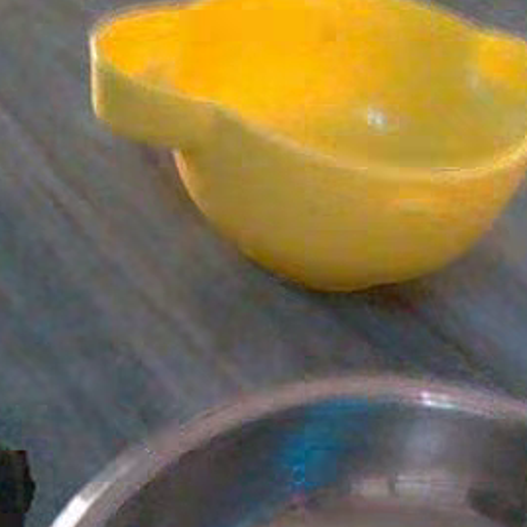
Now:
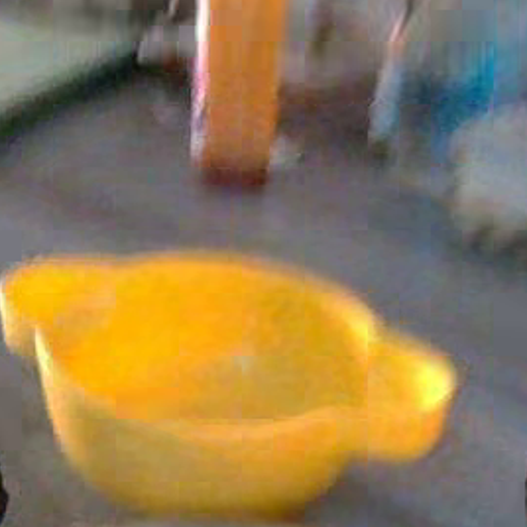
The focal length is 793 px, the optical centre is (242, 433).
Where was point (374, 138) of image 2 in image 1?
out of view
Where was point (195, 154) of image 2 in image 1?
out of view
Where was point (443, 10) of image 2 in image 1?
out of view
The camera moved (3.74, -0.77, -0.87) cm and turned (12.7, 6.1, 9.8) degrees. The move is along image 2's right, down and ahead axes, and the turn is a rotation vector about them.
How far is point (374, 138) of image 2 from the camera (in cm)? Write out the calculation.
Match in image 1: out of view, so can't triangulate
Depth ~ 45.2 cm
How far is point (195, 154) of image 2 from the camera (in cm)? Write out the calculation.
Match in image 1: out of view, so can't triangulate
Depth ~ 43.0 cm
